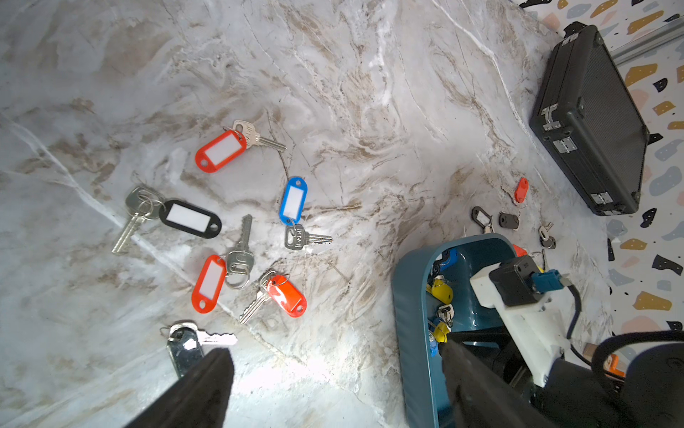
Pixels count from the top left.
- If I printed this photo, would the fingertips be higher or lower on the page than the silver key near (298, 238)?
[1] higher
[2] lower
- 2
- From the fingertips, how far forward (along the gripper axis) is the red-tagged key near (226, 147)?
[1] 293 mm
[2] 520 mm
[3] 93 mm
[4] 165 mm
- 4
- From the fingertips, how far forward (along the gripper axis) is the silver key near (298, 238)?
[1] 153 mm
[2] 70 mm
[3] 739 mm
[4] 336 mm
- 1
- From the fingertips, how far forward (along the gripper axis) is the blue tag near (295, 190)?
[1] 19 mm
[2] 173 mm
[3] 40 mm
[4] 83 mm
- 2
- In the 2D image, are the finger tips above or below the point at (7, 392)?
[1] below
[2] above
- 2
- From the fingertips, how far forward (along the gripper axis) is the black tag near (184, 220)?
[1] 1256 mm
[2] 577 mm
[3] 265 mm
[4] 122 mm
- 4
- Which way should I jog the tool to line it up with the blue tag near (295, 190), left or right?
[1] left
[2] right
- 1
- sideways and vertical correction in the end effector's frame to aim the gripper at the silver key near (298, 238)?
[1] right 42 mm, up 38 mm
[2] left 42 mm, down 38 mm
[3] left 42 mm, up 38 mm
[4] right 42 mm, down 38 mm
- 2
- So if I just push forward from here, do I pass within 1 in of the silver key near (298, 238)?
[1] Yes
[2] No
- 2
